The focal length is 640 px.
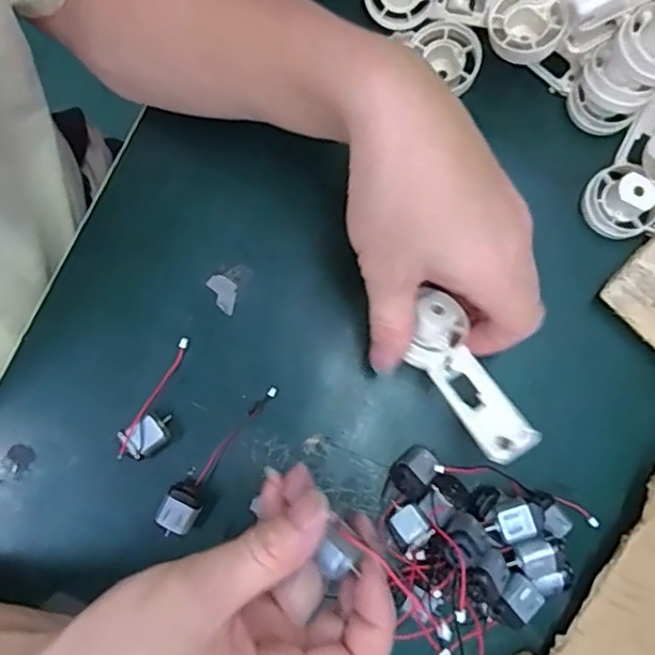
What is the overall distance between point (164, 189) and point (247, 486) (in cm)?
17.1

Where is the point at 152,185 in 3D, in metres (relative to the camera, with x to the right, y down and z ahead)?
(-0.098, -0.080, 0.358)

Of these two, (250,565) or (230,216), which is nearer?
(250,565)

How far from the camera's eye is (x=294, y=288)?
0.362m

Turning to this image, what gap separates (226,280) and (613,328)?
0.218 m

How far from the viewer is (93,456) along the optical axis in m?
0.352

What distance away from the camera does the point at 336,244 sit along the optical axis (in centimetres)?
36.3

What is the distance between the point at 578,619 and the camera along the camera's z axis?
1.049ft

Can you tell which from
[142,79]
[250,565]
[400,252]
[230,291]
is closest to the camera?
[250,565]

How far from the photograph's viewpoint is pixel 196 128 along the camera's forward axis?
0.364 m

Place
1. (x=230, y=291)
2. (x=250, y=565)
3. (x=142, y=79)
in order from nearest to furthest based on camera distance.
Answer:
(x=250, y=565) → (x=142, y=79) → (x=230, y=291)

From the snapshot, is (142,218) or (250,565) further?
(142,218)

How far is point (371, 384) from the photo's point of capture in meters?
0.353

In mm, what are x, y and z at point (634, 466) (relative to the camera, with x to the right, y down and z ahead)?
(161, 73, 335)

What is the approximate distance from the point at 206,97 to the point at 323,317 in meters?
0.130

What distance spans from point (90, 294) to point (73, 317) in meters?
0.016

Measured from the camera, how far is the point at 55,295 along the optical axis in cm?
35.4

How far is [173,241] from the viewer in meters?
0.358

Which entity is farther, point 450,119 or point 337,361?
point 337,361

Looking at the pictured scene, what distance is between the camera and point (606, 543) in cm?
33.3

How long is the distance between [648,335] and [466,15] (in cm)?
20.5

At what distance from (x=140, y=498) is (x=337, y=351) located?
0.133 m

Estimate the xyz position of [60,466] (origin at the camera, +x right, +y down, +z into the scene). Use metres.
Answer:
(-0.147, 0.076, 0.351)
